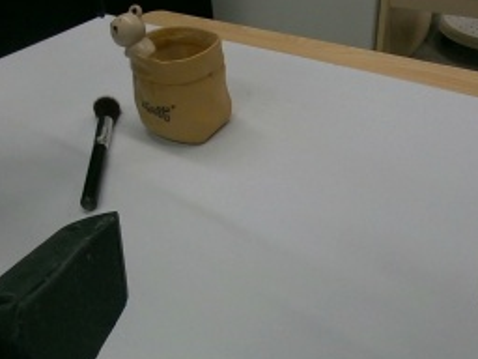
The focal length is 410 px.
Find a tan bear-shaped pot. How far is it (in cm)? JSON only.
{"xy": [182, 96], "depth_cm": 32.2}
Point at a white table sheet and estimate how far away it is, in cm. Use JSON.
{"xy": [309, 227], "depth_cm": 27.6}
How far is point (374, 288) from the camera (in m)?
0.236
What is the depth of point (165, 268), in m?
0.258
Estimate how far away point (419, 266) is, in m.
0.245
